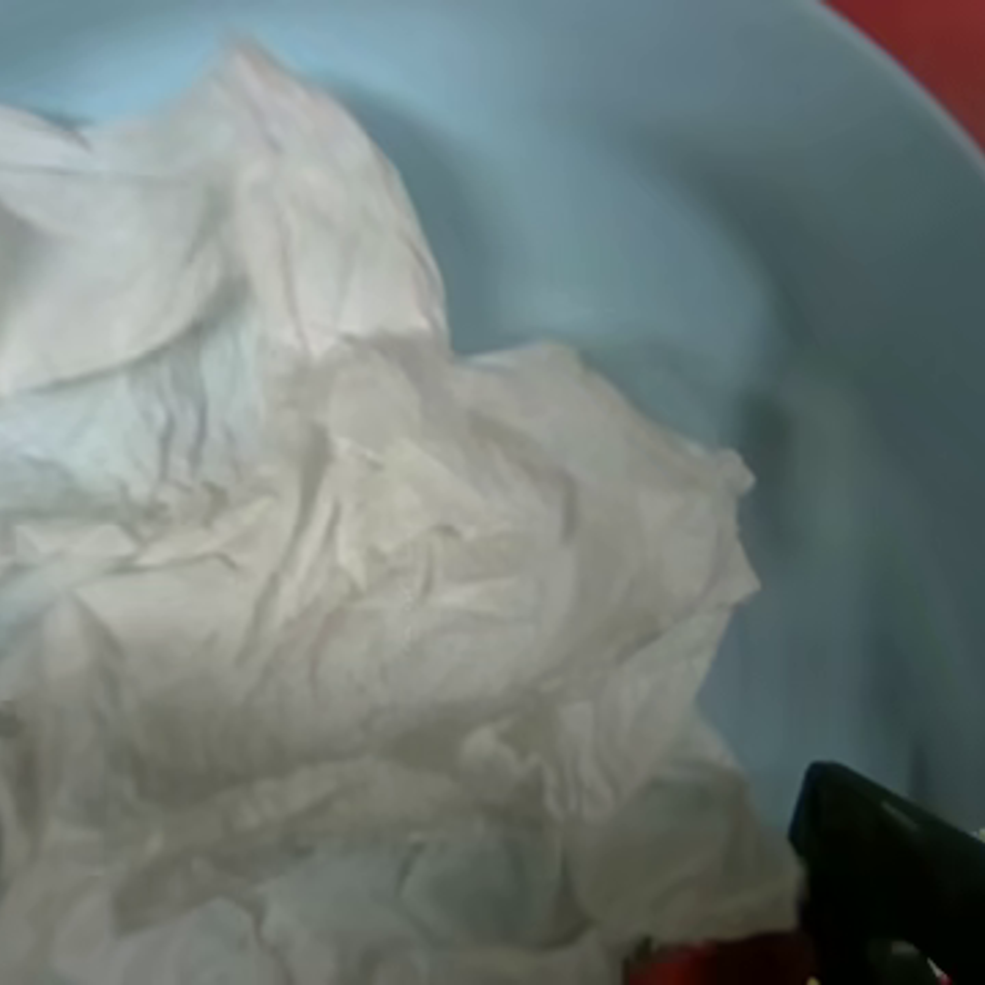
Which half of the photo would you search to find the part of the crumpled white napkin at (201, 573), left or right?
left
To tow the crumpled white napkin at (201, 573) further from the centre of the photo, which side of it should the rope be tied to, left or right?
left
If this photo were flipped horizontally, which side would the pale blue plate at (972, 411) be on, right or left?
left
